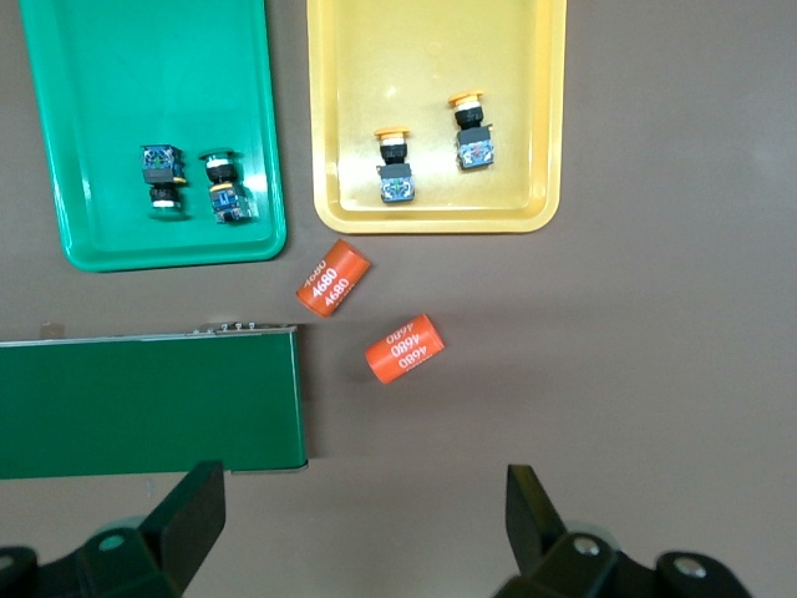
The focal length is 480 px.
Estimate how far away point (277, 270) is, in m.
0.557
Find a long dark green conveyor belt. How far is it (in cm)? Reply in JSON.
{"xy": [150, 399], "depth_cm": 50.8}
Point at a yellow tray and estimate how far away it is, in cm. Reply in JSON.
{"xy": [435, 49], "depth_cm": 51.9}
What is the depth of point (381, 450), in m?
0.586
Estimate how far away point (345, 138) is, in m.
0.535
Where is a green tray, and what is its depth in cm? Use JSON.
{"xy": [123, 62], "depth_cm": 52.5}
